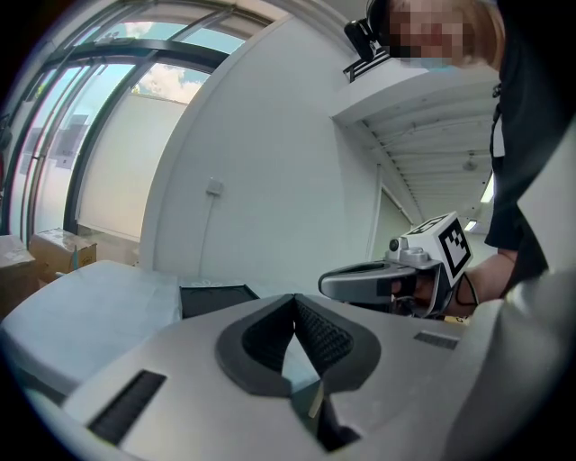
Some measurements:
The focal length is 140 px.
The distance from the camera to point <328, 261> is 1.36 meters.
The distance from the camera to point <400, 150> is 1.60 meters.
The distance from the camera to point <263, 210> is 0.95 meters.
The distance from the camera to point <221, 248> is 0.82 meters.
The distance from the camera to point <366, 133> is 1.45 meters.
